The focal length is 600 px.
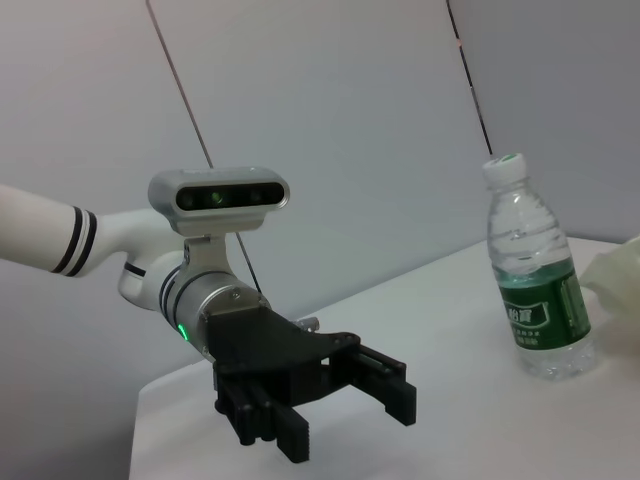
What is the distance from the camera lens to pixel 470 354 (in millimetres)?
587

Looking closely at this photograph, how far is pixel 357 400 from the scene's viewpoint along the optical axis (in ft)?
1.878

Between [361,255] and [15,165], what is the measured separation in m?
0.479

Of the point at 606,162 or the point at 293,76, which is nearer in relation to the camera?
the point at 606,162

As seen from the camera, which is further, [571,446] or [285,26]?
[285,26]

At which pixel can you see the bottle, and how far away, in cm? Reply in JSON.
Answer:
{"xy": [535, 291], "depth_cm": 46.4}

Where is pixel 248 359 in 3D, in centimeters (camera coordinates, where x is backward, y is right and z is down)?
(-35.9, -4.6, 7.0)

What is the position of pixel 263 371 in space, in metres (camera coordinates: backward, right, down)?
(-0.347, -0.036, 0.074)

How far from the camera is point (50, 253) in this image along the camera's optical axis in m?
0.516

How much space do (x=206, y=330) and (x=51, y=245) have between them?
18.7cm

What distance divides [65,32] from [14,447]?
54.2 centimetres

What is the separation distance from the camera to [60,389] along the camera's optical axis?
815 millimetres

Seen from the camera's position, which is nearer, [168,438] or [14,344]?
[168,438]

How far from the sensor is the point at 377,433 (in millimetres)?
503

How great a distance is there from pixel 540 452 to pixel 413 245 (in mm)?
536

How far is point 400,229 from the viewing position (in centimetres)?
91.7

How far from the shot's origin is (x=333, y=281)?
90.5 cm

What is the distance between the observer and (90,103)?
0.780 m
